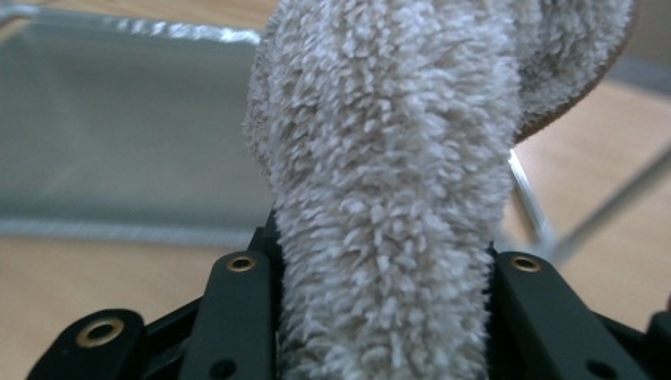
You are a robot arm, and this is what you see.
Along the viewing direction, how far away is pixel (374, 84)?
(a) 6.8 cm
(b) 3.8 cm
(c) 2.1 cm
(d) 1.1 cm
(a)
how far away is the fluffy beige towel @ (388, 182) from the camera in this shot
(a) 3.8 cm
(b) 6.5 cm
(b)
What's the camera depth reading for pixel (483, 171)?
(a) 2.1 cm
(b) 6.7 cm
(c) 1.2 cm
(d) 3.7 cm
(b)
Range to pixel (646, 27)?
(a) 245.5 cm
(b) 119.2 cm
(b)
Let me know the depth of pixel (660, 138).
(a) 9.7 cm
(b) 31.7 cm
(c) 17.5 cm
(d) 5.3 cm
(b)
